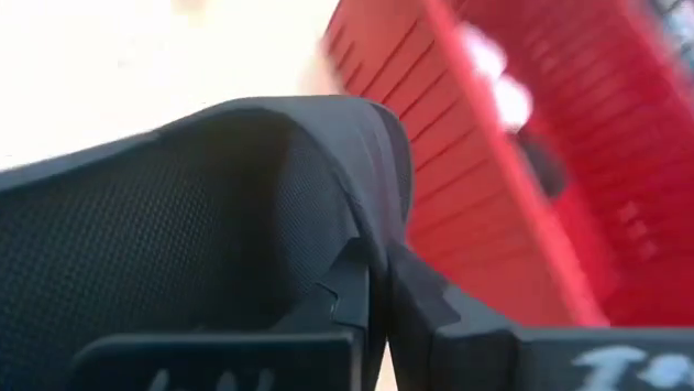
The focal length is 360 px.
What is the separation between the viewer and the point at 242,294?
133 millimetres

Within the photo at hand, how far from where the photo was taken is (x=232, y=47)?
439 mm

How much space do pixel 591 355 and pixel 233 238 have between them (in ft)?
0.39

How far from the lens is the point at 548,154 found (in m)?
0.56

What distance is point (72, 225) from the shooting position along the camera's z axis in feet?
0.32

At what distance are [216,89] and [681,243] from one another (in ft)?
2.33

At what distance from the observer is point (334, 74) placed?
501mm

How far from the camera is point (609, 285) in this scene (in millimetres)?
564

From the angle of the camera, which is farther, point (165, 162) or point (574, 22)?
point (574, 22)

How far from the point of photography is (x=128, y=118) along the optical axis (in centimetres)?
35.2

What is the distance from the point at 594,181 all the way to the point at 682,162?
12.3 cm

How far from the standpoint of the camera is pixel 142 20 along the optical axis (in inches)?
15.65

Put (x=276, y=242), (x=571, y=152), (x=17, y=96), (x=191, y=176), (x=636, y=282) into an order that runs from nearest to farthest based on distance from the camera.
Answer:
1. (x=191, y=176)
2. (x=276, y=242)
3. (x=17, y=96)
4. (x=636, y=282)
5. (x=571, y=152)

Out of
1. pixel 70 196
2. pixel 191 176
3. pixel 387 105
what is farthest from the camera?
pixel 387 105

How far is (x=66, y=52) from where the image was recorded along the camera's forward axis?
1.144ft

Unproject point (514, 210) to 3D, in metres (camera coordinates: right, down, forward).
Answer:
(0.147, 0.013, 0.310)

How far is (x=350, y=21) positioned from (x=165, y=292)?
0.45 m

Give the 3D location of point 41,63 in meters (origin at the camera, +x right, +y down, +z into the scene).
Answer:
(-0.294, -0.127, 0.335)

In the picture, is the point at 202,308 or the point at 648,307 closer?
the point at 202,308

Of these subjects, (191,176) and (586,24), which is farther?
(586,24)

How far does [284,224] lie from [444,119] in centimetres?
26.8

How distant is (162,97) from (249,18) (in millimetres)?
173

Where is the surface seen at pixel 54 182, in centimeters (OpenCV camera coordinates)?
(-7.8, -0.4, 9.3)
